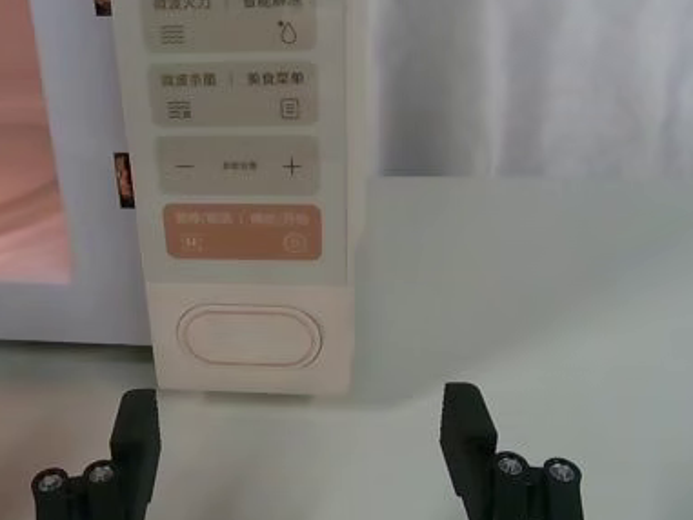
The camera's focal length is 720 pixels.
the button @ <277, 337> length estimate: 5.7 centimetres
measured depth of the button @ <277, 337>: 28.4 centimetres
